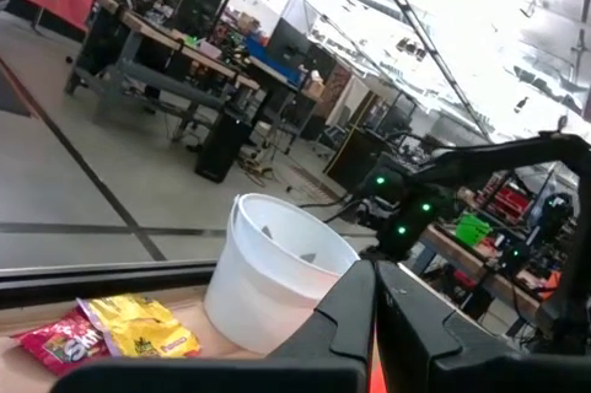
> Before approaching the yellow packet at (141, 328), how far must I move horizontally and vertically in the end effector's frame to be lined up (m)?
Left by 0.171m and down by 0.142m
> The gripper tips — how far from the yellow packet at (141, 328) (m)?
Around 0.281m
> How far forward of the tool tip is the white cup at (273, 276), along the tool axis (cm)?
Around 21.6cm
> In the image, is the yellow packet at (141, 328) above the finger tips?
Nope
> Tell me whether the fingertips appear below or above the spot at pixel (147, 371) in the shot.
Above
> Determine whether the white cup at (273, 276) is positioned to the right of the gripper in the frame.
Nope
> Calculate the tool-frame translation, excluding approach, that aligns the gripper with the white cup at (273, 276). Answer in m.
Left by 0.071m and down by 0.119m
